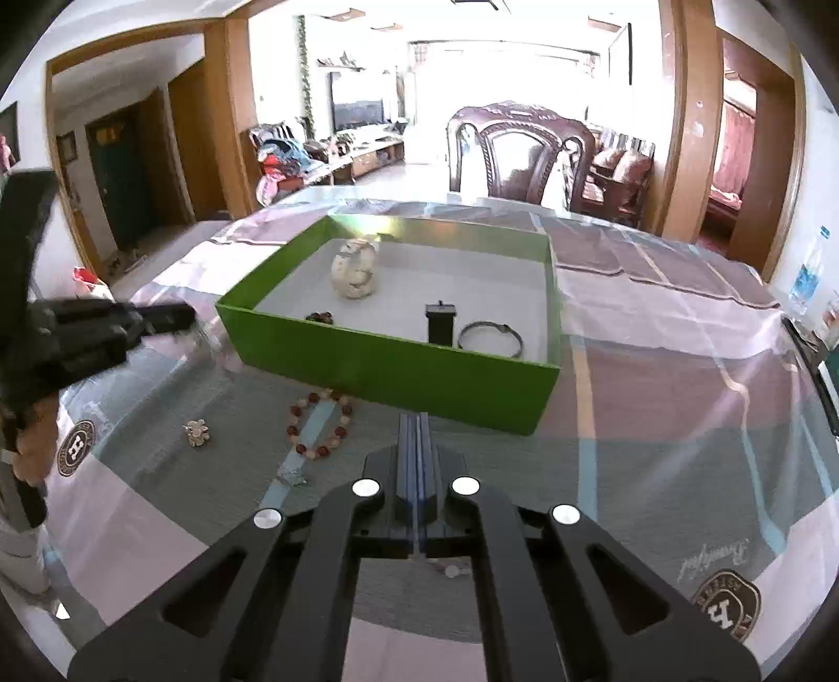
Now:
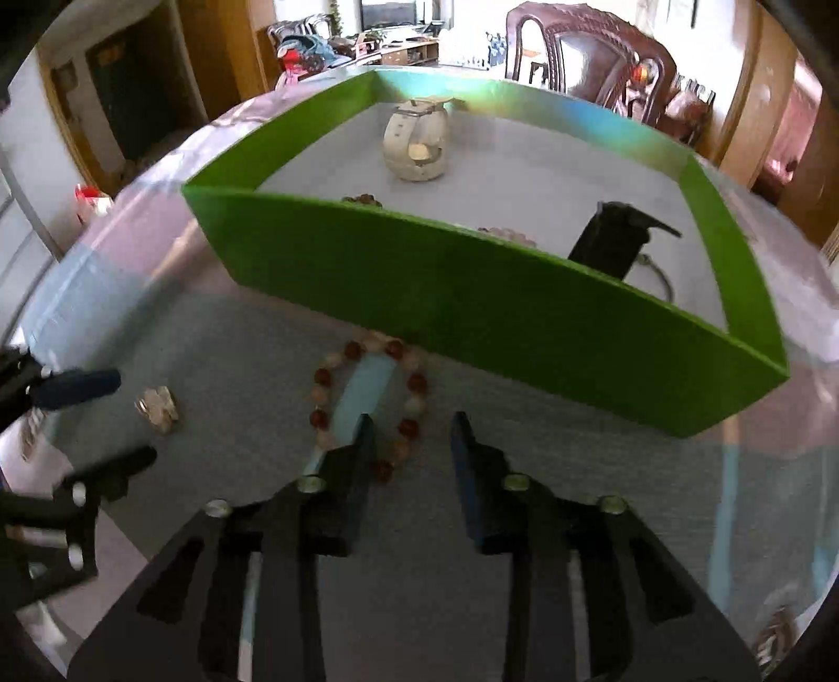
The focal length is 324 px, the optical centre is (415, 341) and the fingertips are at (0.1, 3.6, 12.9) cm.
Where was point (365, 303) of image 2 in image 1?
[317, 370]
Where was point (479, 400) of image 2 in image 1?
[381, 418]
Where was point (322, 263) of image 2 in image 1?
[293, 348]
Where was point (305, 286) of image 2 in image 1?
[285, 363]
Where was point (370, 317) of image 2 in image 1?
[322, 379]
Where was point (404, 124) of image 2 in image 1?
[343, 262]
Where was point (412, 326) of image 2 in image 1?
[342, 380]
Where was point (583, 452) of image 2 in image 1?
[457, 446]
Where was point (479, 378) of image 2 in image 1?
[382, 407]
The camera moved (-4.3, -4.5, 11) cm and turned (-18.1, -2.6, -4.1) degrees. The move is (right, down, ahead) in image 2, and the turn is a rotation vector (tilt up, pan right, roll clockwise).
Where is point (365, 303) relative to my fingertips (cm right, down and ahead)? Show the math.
Match in image 1: (317, 370)
Lens distortion: small
Corrected for the turn = (317, 370) rotated by (18.1, 2.6, 4.1) degrees = (333, 260)
Shift in y = 260 − 303 = -43 px
Pixels from centre = 260 − 341 = -81 px
Depth = (focal length × move down − pixels from centre × move ahead) ÷ shift = (324 × (-4.5) − (-81) × 11) ÷ (-43) = (-1458 − (-891)) ÷ (-43) = -567 ÷ (-43) = 13.2 cm
Right of the camera = (x − centre x) × depth ÷ focal length = (365 − 415) × 13.2 ÷ 324 = -2.0 cm
Down from the camera = (y − centre y) × depth ÷ focal length = (303 − 341) × 13.2 ÷ 324 = -1.5 cm
From the fingertips = (right, down, depth) − fingertips = (-2.0, -1.5, 13.2) − (0.1, 3.6, 12.9) = (-2.1, -5.1, 0.3) cm
Between the fingers? no
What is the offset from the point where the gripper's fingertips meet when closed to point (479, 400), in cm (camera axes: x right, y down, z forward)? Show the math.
Match in image 1: (381, 418)
Lens distortion: small
Corrected for the turn = (381, 418) rotated by (18.1, 2.6, 4.1) degrees = (395, 312)
Shift in y = 312 − 400 = -88 px
Pixels from centre = 312 − 341 = -29 px
Depth = (focal length × move down − pixels from centre × move ahead) ÷ shift = (324 × (-4.5) − (-29) × 11) ÷ (-88) = (-1458 − (-319)) ÷ (-88) = -1139 ÷ (-88) = 12.9 cm
Right of the camera = (x − centre x) × depth ÷ focal length = (479 − 415) × 12.9 ÷ 324 = 2.5 cm
Down from the camera = (y − centre y) × depth ÷ focal length = (400 − 341) × 12.9 ÷ 324 = 2.3 cm
From the fingertips = (right, down, depth) − fingertips = (2.5, 2.3, 12.9) − (0.1, 3.6, 12.9) = (2.4, -1.3, 0.0) cm
Between the fingers? maybe
